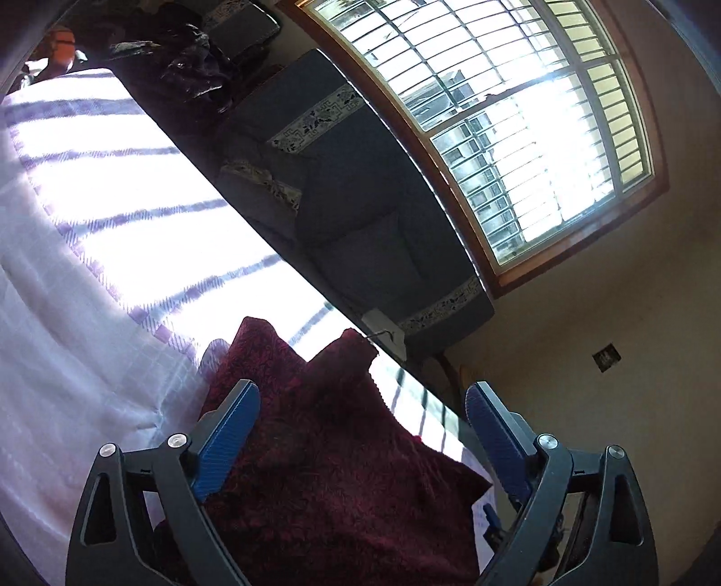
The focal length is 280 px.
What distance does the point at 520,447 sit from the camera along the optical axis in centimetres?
6.6

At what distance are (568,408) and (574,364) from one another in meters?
0.34

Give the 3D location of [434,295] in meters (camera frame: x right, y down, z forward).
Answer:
(0.356, -0.040, 1.311)

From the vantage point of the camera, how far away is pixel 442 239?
1.17 meters

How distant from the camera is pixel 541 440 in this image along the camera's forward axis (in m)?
0.07

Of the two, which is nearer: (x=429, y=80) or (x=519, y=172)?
(x=429, y=80)

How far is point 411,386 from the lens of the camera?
0.52 metres

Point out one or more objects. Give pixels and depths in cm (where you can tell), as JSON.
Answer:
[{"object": "dark red garment", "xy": [334, 459]}, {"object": "dark sofa", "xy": [356, 203], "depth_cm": 105.1}, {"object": "large barred window", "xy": [505, 118]}, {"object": "cloth", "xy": [89, 316]}]

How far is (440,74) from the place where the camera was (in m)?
1.01

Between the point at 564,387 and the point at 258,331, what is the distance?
2045mm

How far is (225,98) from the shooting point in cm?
55.6

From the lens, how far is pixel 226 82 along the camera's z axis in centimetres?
53.4

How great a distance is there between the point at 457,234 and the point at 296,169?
743mm

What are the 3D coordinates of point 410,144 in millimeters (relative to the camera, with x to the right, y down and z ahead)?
(222, -708, 1080)

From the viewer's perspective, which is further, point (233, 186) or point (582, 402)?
point (582, 402)

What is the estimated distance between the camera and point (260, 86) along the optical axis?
76.6cm

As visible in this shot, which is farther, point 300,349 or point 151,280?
point 300,349

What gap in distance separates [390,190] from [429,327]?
731 millimetres
